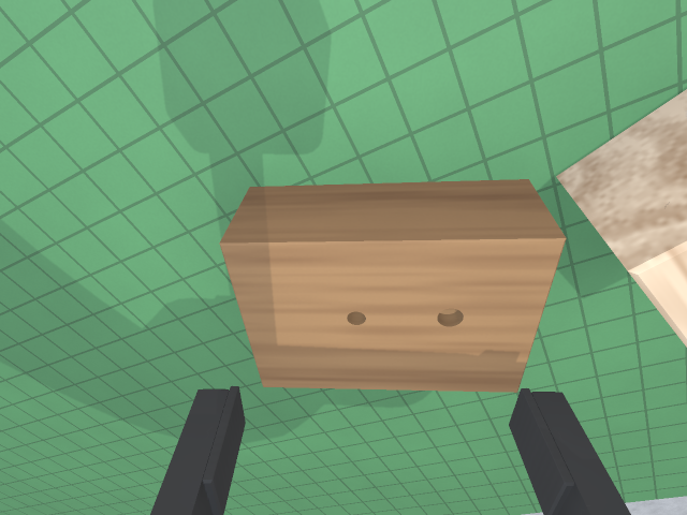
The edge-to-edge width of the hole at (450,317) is 7mm.
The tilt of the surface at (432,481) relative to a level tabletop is 0 deg.
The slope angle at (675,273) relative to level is 0 deg.
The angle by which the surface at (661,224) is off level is 90 deg.
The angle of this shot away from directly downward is 38 deg.
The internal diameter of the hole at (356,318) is 6mm.
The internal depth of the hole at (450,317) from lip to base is 5mm.
